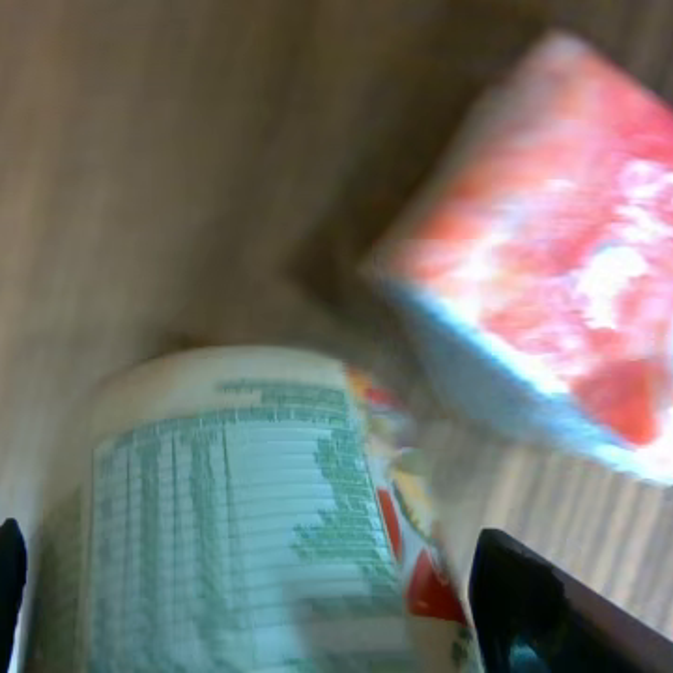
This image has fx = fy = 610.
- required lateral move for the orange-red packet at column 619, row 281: Right
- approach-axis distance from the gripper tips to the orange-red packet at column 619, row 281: 0.036 m
